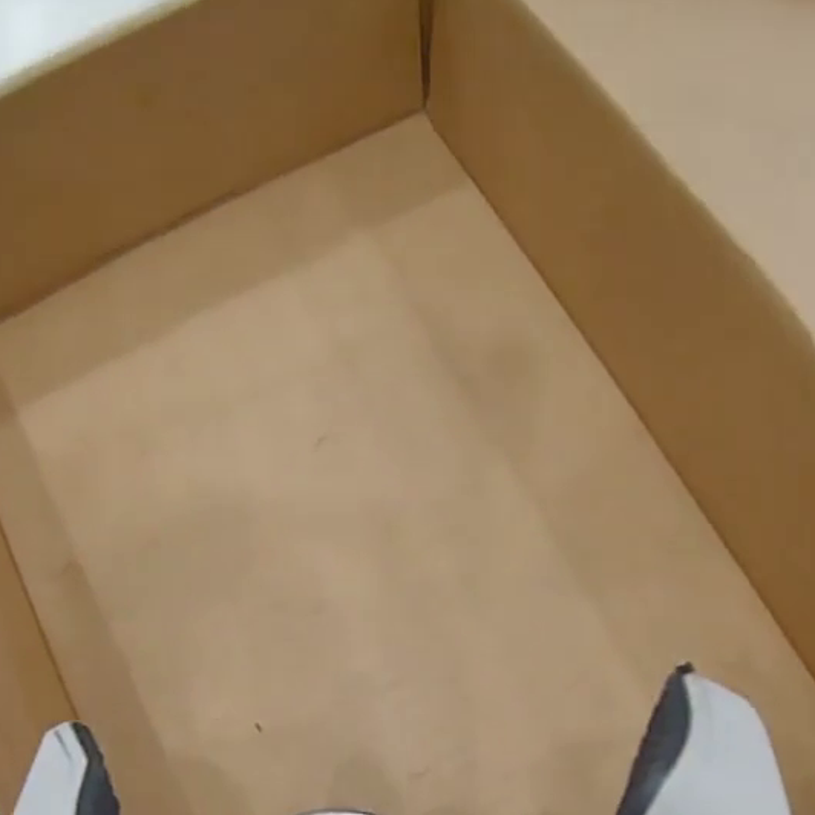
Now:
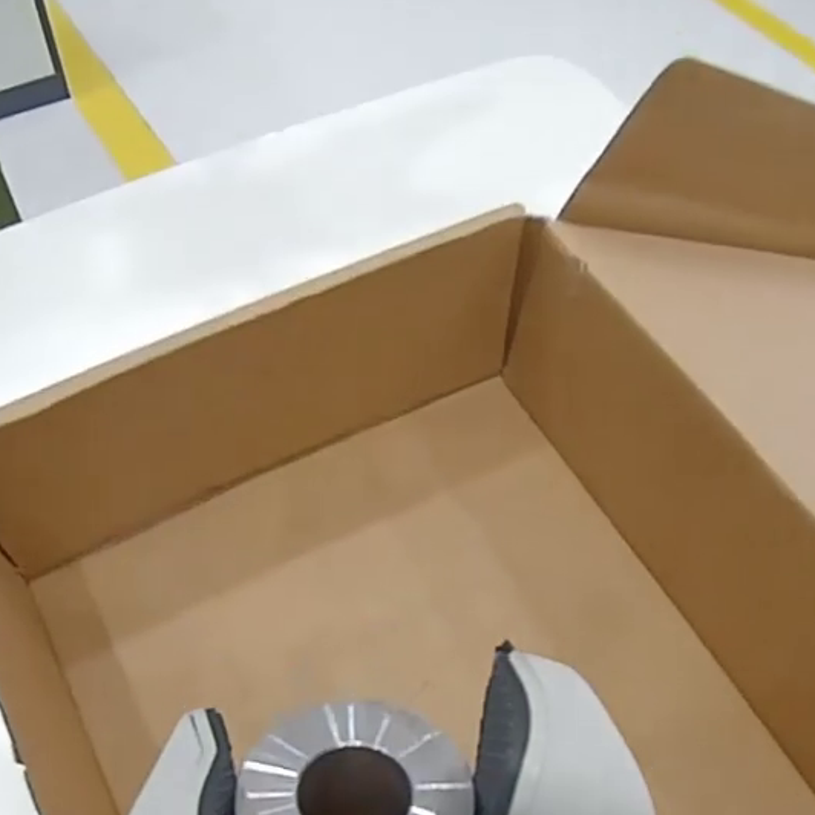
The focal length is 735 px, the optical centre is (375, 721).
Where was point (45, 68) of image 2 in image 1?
out of view
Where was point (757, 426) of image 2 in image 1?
[656, 114]
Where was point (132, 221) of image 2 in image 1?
out of view
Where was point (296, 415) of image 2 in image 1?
[192, 159]
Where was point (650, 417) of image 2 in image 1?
[554, 124]
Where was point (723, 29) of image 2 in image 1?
out of view
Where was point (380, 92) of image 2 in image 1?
out of view
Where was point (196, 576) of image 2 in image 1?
[100, 340]
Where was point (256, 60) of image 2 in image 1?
out of view
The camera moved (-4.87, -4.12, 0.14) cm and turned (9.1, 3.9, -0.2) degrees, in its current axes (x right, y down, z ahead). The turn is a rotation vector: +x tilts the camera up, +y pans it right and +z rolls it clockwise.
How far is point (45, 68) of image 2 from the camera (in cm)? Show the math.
Same point in image 1: out of view, so can't triangulate
Depth ≈ 132.4 cm
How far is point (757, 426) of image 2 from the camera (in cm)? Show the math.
Same point in image 1: (656, 114)
Lens distortion: too large to triangulate
Depth ≈ 20.1 cm
